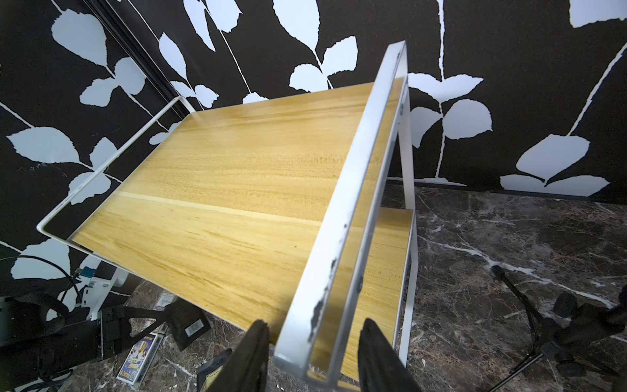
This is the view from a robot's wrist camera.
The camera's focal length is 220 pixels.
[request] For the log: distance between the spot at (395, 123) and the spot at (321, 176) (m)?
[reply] 0.062m.
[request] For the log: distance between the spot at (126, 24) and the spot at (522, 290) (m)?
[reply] 0.965m.
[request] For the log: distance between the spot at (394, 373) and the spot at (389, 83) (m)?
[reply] 0.134m.
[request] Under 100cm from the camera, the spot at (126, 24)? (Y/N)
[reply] Y.
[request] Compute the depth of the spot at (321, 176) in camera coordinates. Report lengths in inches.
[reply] 5.6in.
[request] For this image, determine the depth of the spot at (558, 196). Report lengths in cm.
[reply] 39.4cm.
